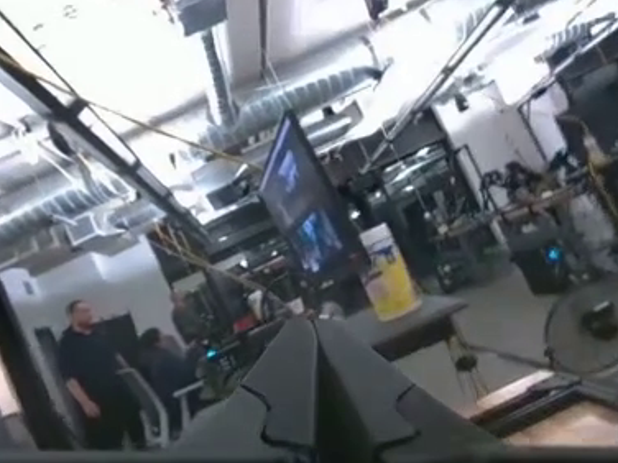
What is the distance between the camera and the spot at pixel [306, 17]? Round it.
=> Somewhere near 4.4 meters.
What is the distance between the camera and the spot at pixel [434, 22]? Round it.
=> Somewhere near 5.2 meters.
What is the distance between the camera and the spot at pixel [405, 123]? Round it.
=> Somewhere near 5.5 meters.
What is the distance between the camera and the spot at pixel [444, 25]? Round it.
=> Somewhere near 5.2 meters.
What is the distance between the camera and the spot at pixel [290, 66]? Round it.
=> Somewhere near 5.0 meters.
